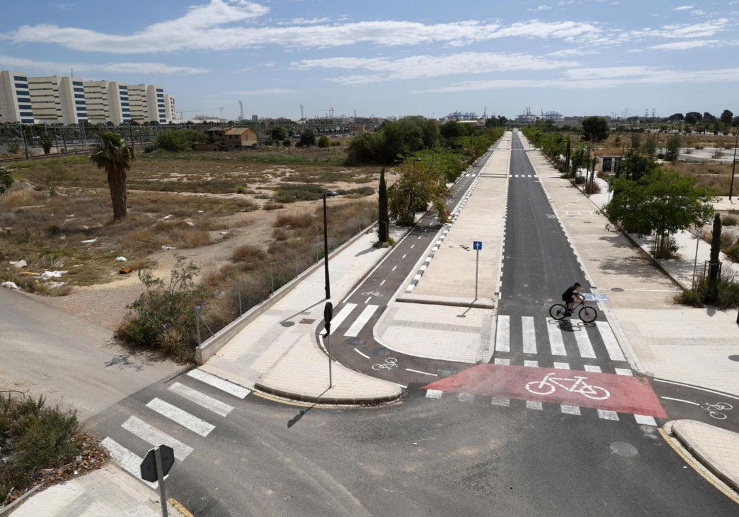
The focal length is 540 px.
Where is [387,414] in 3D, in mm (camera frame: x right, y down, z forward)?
(433, 3765, 13043)

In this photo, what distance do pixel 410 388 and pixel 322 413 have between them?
253 cm

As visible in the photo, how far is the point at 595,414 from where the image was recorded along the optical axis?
12.8 metres

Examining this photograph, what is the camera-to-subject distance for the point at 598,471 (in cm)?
1063

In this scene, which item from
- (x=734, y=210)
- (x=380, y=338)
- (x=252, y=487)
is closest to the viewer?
(x=252, y=487)

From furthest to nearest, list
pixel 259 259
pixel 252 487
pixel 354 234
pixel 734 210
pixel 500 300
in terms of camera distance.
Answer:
pixel 734 210 > pixel 354 234 > pixel 259 259 > pixel 500 300 > pixel 252 487

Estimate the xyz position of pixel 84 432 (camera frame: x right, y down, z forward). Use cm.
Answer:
(-640, 390, 1204)

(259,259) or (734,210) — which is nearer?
(259,259)

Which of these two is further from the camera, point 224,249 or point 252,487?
point 224,249

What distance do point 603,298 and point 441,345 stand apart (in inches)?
332

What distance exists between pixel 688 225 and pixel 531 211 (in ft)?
62.5

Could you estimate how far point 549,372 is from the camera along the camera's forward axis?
49.4 ft

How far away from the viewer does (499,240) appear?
33322 millimetres

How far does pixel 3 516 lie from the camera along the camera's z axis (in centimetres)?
951

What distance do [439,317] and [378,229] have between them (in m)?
13.1

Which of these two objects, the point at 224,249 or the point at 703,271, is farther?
the point at 224,249

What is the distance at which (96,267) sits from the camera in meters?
27.8

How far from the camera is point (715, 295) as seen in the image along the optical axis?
793 inches

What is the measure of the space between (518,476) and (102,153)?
38.6m

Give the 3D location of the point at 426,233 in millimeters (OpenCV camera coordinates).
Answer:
(3790, -1649, 35634)

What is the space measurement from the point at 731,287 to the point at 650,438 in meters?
11.3

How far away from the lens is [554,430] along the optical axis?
478 inches

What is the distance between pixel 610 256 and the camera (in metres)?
28.8
